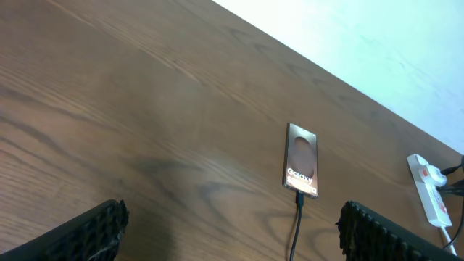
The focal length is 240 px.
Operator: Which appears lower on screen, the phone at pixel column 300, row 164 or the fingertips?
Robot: The fingertips.
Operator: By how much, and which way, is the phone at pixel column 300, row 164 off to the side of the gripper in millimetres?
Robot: 138 mm right.
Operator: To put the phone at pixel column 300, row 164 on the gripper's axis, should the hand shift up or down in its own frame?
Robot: Down.
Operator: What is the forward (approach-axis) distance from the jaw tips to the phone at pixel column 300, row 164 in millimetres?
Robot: 338 mm.
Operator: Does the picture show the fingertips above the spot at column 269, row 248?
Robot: Yes.
